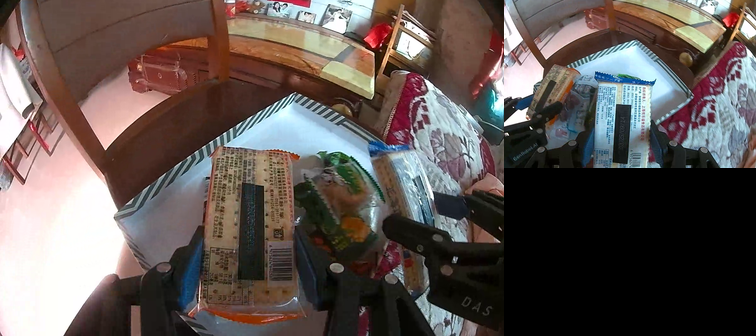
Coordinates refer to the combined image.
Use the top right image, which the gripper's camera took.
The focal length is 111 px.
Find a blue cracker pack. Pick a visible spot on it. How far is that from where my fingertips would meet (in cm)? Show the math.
Where the fingertips would meet: pixel (622, 126), depth ~ 12.9 cm
Blue cracker pack: pixel (623, 127), depth ~ 10.0 cm
Forward = object depth - fingertip depth = 10.0 - 12.9 = -2.9 cm
Right of the fingertips ~ 0.0 cm
Down from the fingertips ~ -0.7 cm
Total distance = sqrt(forward**2 + right**2 + down**2) = sqrt((-2.9)**2 + 0.0**2 + (-0.7)**2) = 3.0 cm
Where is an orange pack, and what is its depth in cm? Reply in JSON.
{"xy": [551, 88], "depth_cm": 14.9}
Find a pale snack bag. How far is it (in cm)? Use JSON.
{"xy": [575, 104], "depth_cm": 20.1}
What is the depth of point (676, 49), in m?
0.478
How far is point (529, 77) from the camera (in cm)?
90.8
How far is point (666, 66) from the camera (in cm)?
23.2
